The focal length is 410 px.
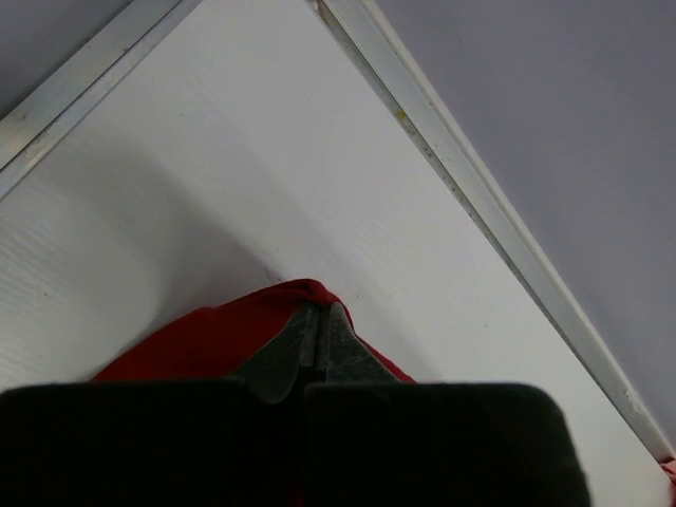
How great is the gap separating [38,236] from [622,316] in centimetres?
44.9

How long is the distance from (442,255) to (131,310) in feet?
0.678

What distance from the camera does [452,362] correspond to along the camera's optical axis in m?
0.326

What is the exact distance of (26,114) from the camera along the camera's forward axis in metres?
0.182

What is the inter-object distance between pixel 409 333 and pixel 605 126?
178 mm

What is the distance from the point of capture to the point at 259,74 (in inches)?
8.79

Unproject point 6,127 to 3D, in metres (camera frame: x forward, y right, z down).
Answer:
(0.179, -0.146, -0.058)

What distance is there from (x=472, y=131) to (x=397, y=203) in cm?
8.5

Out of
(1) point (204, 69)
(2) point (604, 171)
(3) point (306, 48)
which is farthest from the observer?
(2) point (604, 171)

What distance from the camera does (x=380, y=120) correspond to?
10.38 inches

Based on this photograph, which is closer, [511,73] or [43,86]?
[43,86]

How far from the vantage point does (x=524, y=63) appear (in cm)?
23.4

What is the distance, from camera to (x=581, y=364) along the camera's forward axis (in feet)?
1.364

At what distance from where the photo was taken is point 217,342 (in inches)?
9.00

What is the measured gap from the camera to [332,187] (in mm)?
254

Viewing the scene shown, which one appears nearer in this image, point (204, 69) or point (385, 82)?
point (204, 69)

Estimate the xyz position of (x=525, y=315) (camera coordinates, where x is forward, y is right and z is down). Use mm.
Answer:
(361, 162, 49)

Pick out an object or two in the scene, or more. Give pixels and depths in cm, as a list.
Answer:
- rail [475,201]: 33.5 cm
